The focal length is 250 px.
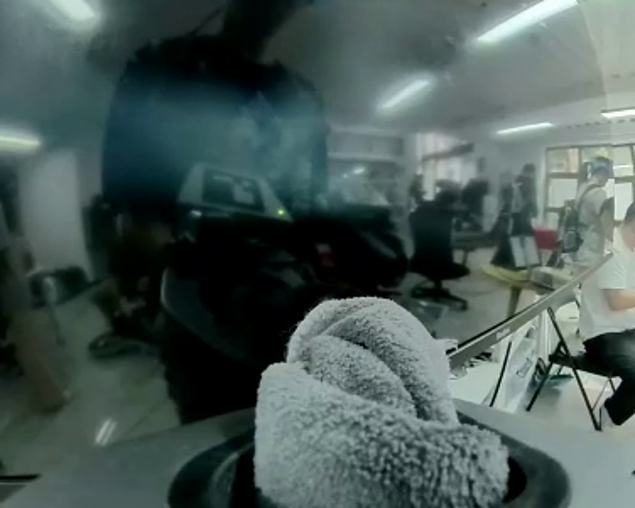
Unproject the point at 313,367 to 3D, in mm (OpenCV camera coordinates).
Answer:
(-2, 41, 88)

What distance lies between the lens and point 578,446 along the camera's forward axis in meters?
0.037

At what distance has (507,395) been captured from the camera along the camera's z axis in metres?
0.882

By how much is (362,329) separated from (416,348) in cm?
2.2

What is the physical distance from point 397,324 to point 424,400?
3.1 centimetres

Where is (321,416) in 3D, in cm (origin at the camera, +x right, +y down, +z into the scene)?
(0.0, 4.4, 6.2)

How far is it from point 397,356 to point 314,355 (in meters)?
0.031

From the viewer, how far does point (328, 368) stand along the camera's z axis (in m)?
0.084

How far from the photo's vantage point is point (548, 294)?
206mm

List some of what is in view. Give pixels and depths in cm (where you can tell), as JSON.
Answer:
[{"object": "reflective screen", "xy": [81, 186]}, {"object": "cloth", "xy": [375, 446], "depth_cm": 5.3}]

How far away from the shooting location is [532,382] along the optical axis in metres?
1.205

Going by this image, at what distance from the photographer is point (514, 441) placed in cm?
5.0

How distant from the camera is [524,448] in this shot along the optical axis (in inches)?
1.80

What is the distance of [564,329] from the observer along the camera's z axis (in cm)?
115.1
